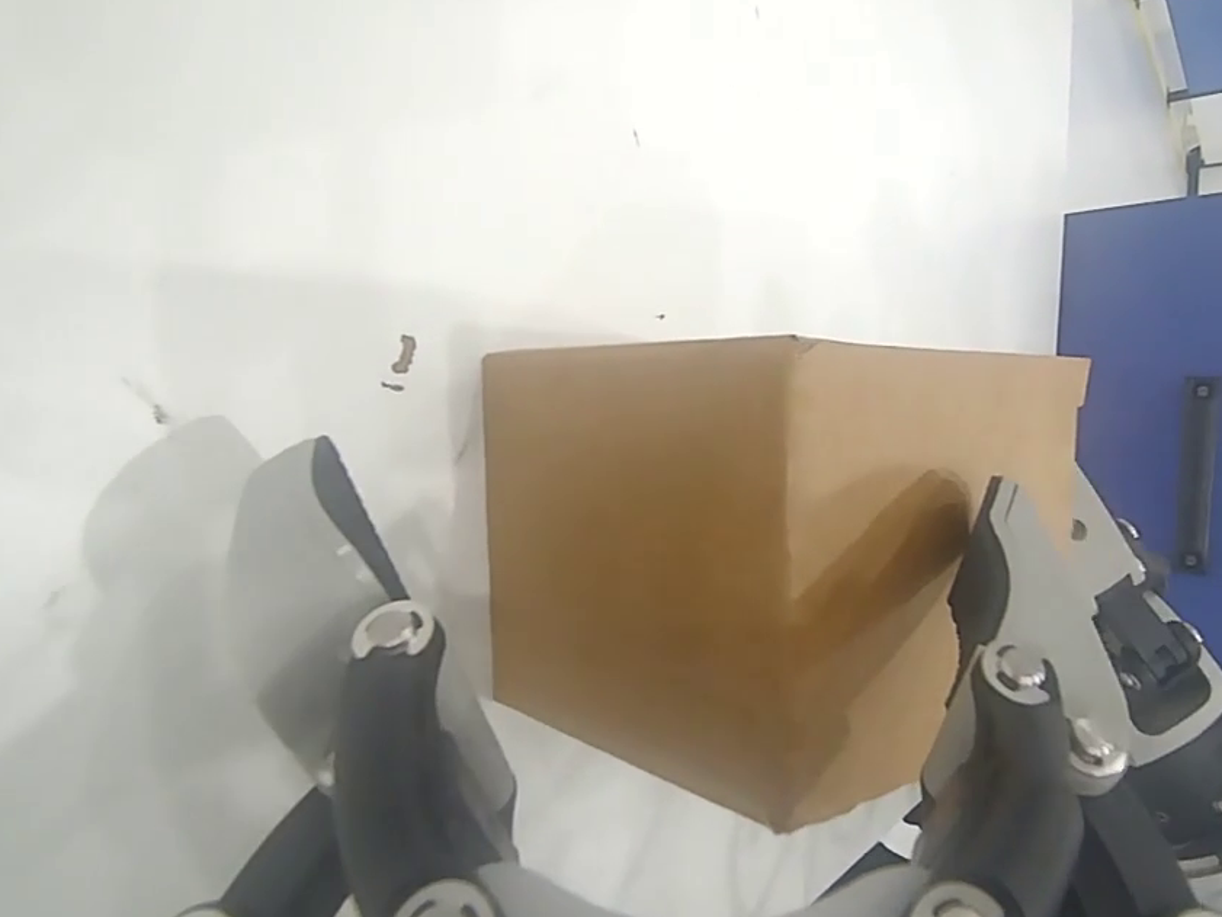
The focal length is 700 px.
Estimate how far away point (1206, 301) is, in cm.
48.0
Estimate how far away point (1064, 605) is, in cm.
10.3
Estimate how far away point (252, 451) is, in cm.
12.0
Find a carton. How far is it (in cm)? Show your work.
Position in the image: (709, 554)
Edges: (751, 818), (788, 335)
Size in the image = √((788 - 751)² + (818 - 335)²) = 484 px
Actual size ≈ 7.8 cm
Distance from the camera = focal length · actual size / size in the image = 700 · 7.8 / 484 = 11.3 cm
